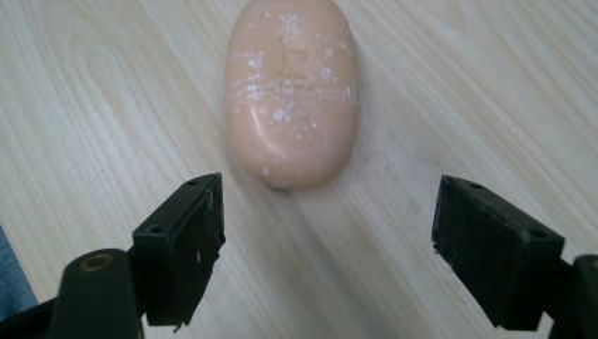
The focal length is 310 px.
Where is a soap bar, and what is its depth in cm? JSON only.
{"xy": [291, 91], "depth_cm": 12.0}
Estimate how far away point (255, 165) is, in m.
0.122
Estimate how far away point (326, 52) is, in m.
0.124
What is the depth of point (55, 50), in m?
0.154
